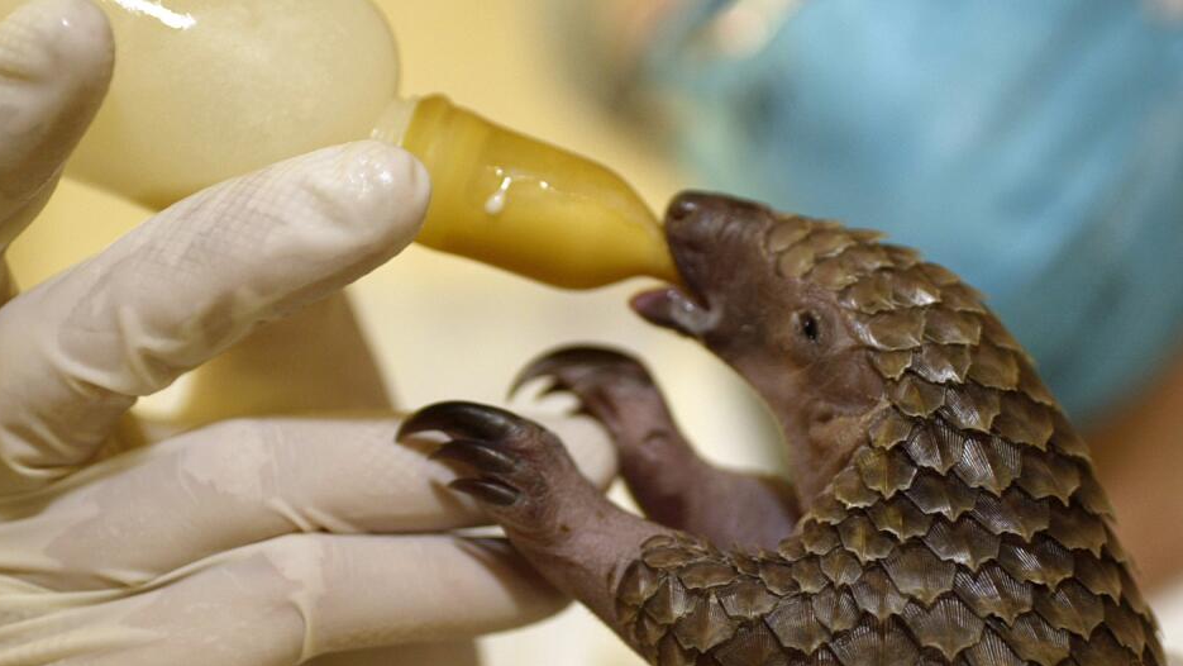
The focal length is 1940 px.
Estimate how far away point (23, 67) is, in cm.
28.0
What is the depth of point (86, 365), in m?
0.305
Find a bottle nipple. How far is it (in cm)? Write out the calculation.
Position in the image: (530, 203)
Edges: (402, 142), (676, 275)
Size in the image = √((676 − 402)² + (275 − 142)²) = 305 px
Real size ≈ 5.0 cm
Depth = focal length × real size ÷ size in the image = 1940 × 5.0 ÷ 305 = 31.8 cm
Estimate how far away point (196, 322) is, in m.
0.299
